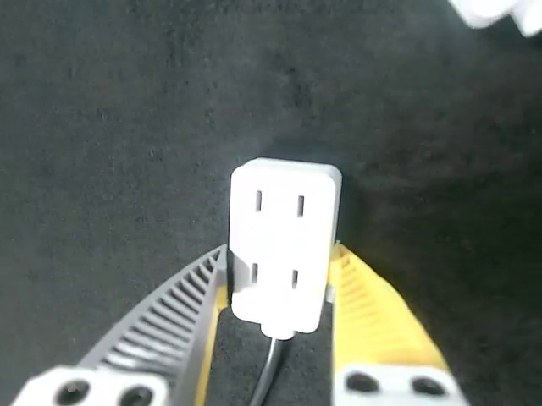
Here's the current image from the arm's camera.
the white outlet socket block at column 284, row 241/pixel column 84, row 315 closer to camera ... The white outlet socket block at column 284, row 241
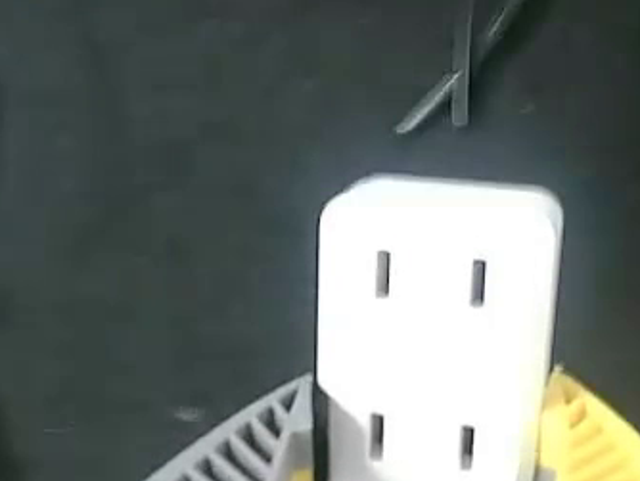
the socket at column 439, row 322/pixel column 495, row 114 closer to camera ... The socket at column 439, row 322
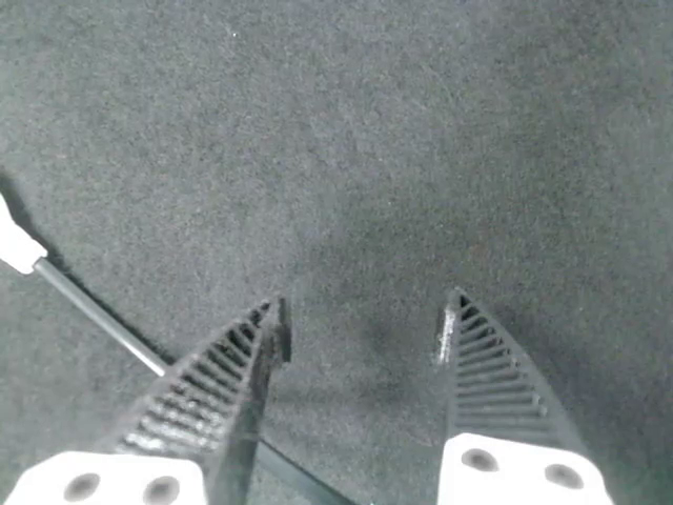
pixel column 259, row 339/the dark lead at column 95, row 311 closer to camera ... Pixel column 259, row 339
